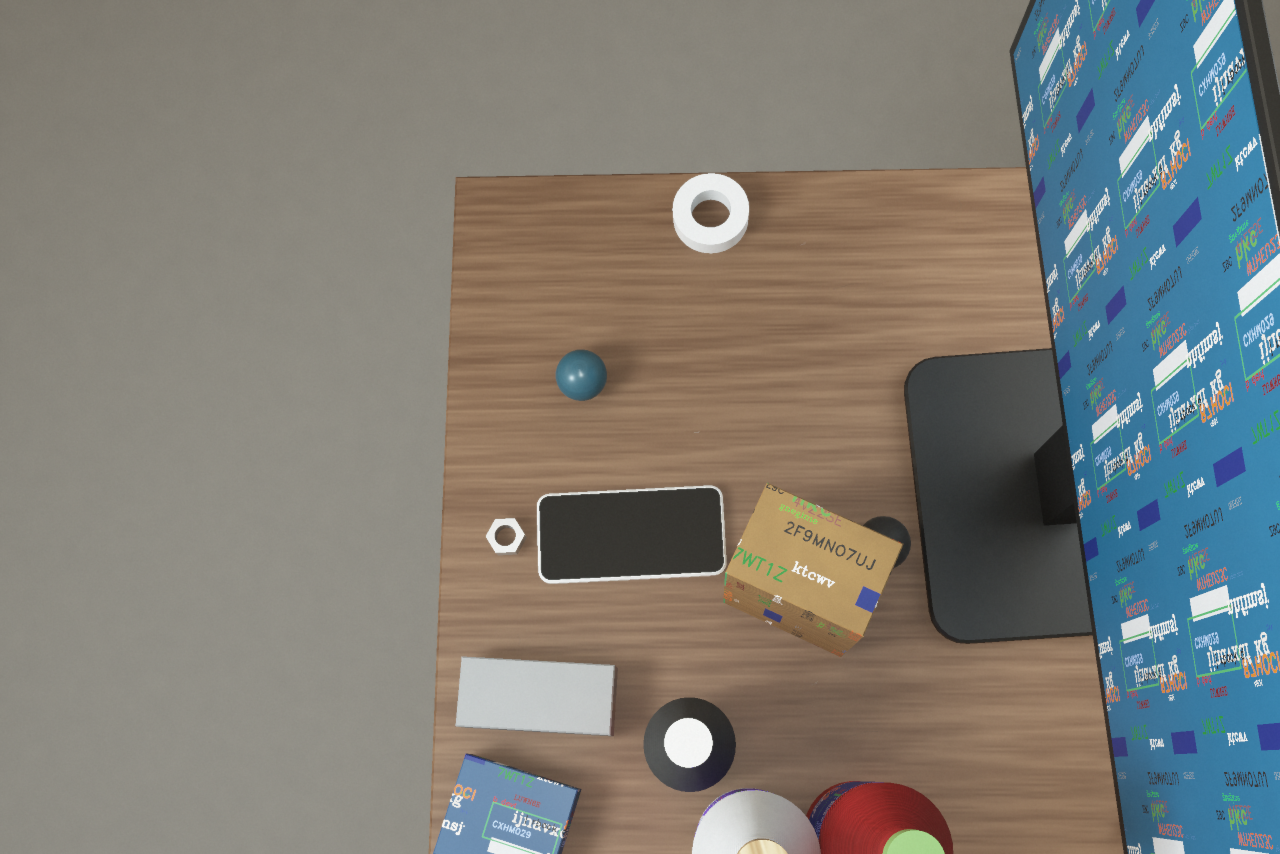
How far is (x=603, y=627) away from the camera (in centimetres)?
103.6

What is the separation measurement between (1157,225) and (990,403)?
35.2cm

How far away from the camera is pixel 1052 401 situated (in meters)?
1.051

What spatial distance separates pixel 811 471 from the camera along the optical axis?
41.62 inches

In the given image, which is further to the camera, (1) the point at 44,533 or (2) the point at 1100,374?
(1) the point at 44,533

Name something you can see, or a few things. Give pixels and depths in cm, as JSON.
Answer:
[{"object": "phone", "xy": [631, 534], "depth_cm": 104.4}, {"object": "bottle", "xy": [689, 744], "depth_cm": 86.1}]

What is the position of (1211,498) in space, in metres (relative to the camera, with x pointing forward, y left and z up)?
(0.665, -0.276, -0.034)

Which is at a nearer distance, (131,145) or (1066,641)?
(1066,641)

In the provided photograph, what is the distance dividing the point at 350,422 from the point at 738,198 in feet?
3.319

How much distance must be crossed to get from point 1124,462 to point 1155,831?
21.1 cm

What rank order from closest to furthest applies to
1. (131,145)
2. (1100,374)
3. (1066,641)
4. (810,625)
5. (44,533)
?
(1100,374), (810,625), (1066,641), (44,533), (131,145)

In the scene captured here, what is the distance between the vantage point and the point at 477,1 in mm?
2117

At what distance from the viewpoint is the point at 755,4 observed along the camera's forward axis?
6.862 feet

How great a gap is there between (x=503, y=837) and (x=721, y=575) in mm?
247

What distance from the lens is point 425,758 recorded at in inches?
72.55

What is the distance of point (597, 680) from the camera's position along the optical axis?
39.13 inches

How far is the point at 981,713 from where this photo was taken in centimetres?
100.7

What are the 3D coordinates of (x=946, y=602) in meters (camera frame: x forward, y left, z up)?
(1.018, -0.226, -0.129)
